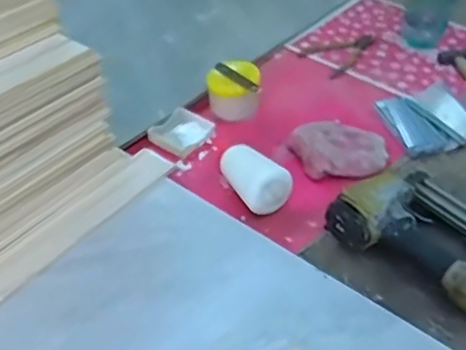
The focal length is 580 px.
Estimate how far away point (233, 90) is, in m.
0.845
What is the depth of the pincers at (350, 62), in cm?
101.8
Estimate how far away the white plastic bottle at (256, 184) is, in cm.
73.7
